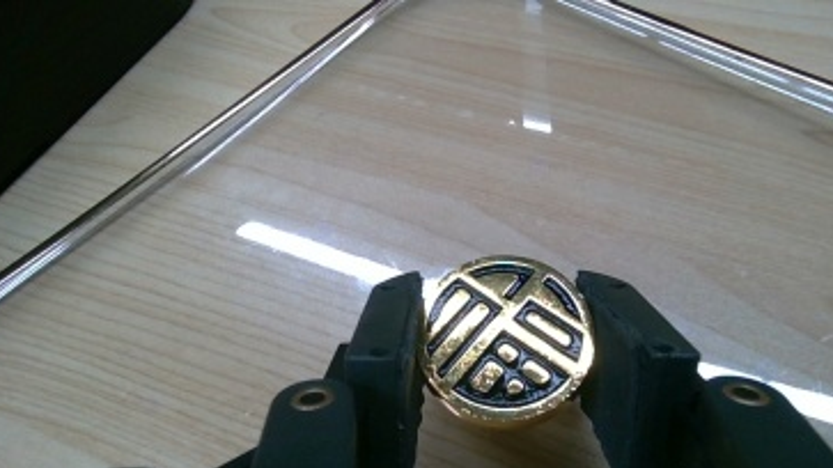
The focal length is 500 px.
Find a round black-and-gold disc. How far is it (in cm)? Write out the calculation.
Location: (508, 320)
Edges: (509, 258), (509, 425)
Size in the image = 425 − 258 = 167 px
Actual size ≈ 2.9 cm
Depth = focal length × actual size ÷ size in the image = 500 × 2.9 ÷ 167 = 8.7 cm
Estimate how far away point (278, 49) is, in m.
0.186
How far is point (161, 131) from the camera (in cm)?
16.9
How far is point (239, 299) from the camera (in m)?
0.135
